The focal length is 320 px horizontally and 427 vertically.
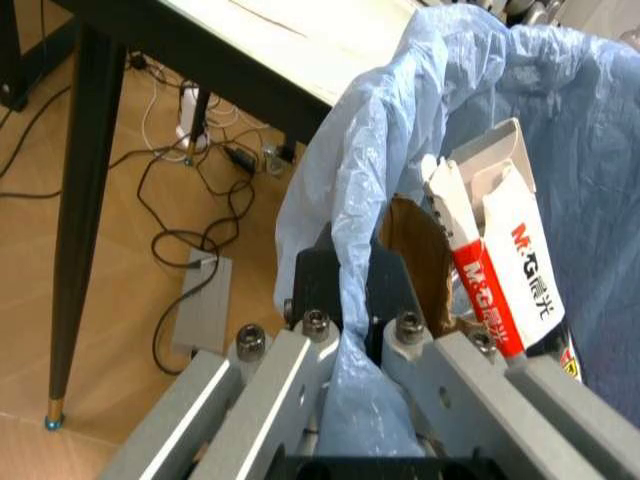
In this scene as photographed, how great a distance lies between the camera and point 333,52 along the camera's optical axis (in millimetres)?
309

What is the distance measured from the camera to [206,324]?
3.009 ft

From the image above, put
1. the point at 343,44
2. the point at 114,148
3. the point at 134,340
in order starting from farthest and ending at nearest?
1. the point at 114,148
2. the point at 134,340
3. the point at 343,44

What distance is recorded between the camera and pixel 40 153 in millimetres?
1006

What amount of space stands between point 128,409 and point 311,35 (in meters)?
0.78

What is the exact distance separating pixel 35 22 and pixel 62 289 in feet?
3.96

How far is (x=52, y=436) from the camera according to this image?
68.7 centimetres

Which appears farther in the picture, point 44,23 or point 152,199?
point 44,23

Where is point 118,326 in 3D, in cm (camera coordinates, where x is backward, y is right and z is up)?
(-85.3, -52.7, -16.8)

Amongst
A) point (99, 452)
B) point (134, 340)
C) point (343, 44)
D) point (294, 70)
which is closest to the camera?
point (294, 70)

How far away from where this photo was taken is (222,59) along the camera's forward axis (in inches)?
10.21

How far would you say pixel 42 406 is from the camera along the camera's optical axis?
70.4cm

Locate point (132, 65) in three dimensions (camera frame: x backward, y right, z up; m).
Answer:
(-1.391, -0.800, 0.576)

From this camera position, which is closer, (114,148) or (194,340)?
(194,340)

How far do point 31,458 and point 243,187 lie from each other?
0.87 meters

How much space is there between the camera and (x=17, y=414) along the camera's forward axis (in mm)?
681

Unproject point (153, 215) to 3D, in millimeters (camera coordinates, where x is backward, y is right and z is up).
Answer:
(-1070, -543, 67)

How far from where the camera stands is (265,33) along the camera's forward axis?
270 millimetres

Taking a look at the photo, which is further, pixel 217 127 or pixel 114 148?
pixel 217 127

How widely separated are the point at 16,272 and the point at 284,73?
0.94m

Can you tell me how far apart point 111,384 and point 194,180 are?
62.2cm

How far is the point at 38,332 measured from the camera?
770 mm

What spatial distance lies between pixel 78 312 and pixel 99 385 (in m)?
0.31
